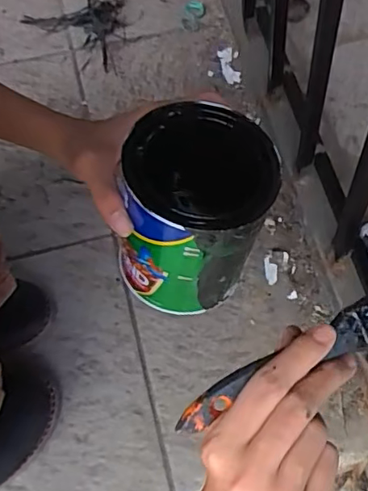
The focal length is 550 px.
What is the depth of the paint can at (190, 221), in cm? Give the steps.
Edge pixels: (197, 101), (197, 314)
Actual size ≈ 14.8 cm
Apparent size = 314 − 101 = 213 px
Distance = focal length × actual size ÷ apparent size = 550 × 14.8 ÷ 213 = 38.2 cm
